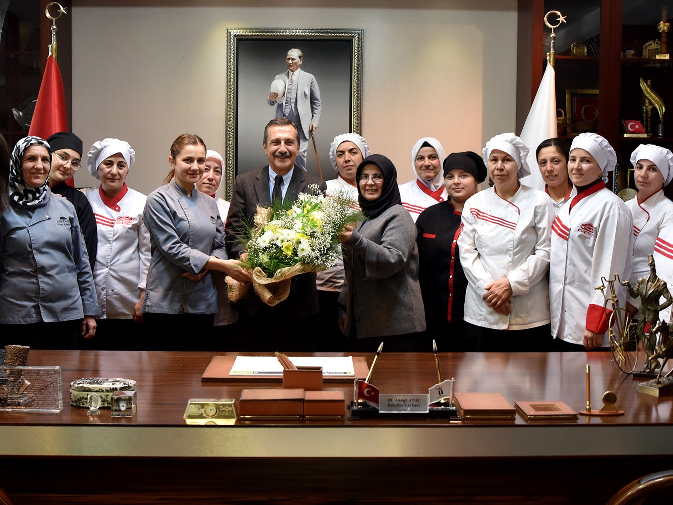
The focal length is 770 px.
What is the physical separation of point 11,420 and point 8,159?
63.7 inches

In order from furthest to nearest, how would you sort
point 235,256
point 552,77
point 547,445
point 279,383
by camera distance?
1. point 552,77
2. point 235,256
3. point 279,383
4. point 547,445

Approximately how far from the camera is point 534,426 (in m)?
2.16

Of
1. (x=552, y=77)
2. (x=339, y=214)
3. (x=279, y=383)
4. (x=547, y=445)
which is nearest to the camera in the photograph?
(x=547, y=445)

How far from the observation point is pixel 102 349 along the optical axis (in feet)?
15.2

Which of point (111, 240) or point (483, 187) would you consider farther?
point (483, 187)

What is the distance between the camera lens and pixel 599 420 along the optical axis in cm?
220

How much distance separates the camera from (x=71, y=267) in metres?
3.51

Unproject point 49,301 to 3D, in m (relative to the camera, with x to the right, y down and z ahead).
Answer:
(-1.29, 0.22, 3.41)

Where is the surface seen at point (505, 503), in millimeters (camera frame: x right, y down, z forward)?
(482, 716, 2206)

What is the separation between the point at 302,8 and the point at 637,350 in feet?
13.1

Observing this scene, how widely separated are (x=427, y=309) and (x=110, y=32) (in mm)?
3446

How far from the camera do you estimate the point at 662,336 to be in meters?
2.57

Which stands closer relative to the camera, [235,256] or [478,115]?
[235,256]

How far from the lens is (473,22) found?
19.4 feet

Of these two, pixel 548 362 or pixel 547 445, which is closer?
pixel 547 445

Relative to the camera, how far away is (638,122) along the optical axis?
18.5ft

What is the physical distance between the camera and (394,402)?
2203mm

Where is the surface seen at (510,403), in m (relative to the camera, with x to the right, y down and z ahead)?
(0.53, 0.46, 2.34)

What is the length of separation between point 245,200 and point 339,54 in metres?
2.21

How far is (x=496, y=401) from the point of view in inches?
89.8

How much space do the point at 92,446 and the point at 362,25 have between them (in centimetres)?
451

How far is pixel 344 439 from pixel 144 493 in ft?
1.94
